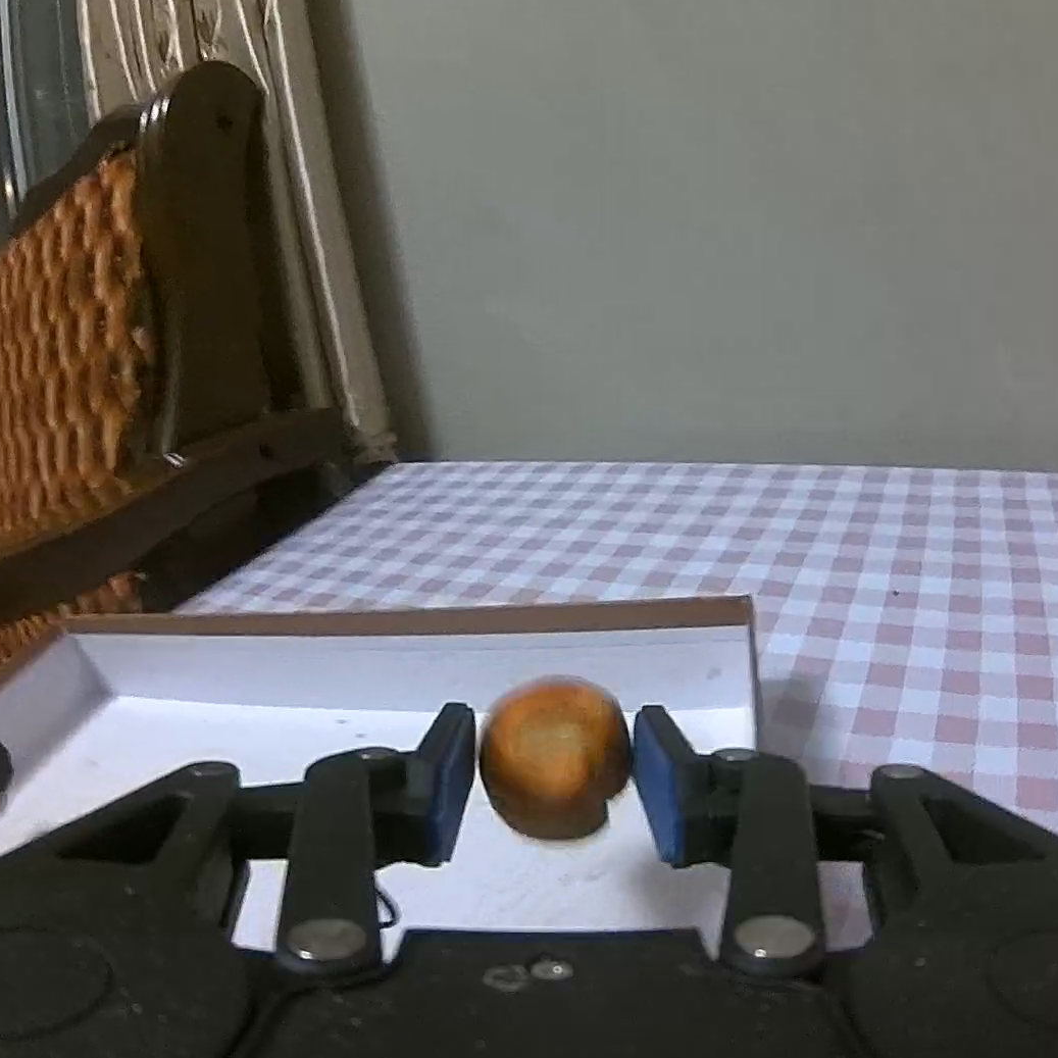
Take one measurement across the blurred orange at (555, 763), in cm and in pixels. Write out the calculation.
Physical size ≈ 3.0 cm
Opposite edges: (555, 677), (555, 841)
Size in pixels = 841 - 677 = 164 px
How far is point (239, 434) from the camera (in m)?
0.546
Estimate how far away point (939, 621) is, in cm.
28.7
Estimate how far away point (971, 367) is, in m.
0.435
